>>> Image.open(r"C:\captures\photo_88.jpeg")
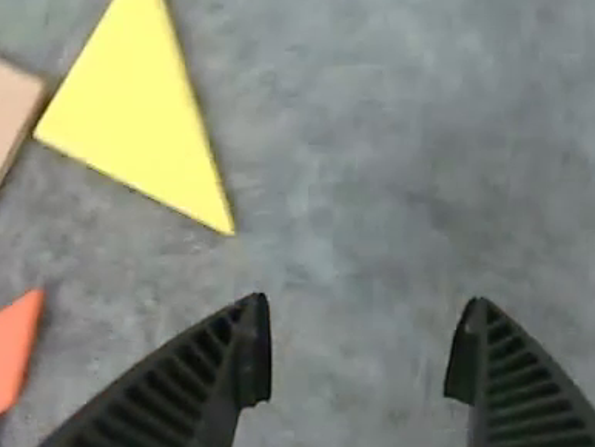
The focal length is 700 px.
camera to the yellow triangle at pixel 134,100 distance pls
Close to 22.7 centimeters.

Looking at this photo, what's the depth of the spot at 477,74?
It's about 26.1 centimeters away.

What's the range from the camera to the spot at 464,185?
The camera is 25.7 centimeters from the spot at 464,185.

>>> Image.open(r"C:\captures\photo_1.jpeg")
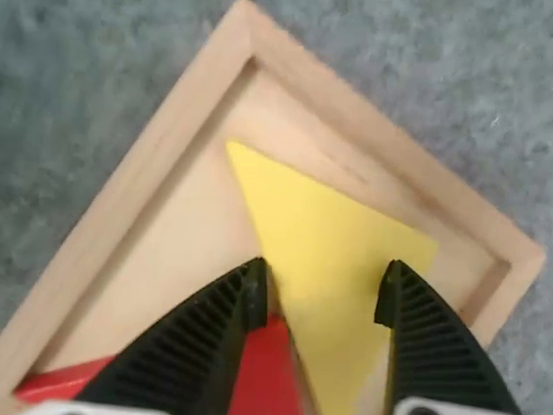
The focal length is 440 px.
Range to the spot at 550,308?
16.7 centimeters, roughly.

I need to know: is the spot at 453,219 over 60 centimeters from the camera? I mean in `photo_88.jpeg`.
Nope

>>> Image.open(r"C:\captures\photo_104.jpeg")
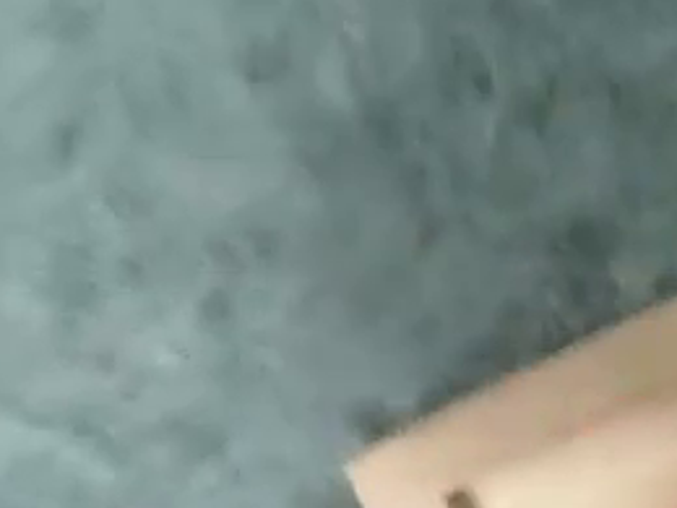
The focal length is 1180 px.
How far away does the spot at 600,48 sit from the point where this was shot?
Somewhere near 14.2 centimeters.

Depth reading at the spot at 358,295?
15.2 centimeters from the camera.

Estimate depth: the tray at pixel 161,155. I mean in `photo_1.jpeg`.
It's about 11.8 centimeters away.

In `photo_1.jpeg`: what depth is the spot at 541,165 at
The spot at 541,165 sits about 15.6 centimeters away.

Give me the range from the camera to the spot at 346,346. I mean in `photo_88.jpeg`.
Its depth is about 24.4 centimeters.

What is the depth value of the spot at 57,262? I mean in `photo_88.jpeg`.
I'd estimate 22.9 centimeters.

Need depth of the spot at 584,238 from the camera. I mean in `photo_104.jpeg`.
Its depth is about 14.8 centimeters.

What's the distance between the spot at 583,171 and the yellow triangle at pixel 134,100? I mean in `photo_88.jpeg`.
It comes to 16.7 centimeters.

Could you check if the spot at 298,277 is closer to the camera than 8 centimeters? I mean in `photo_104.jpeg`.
Nope

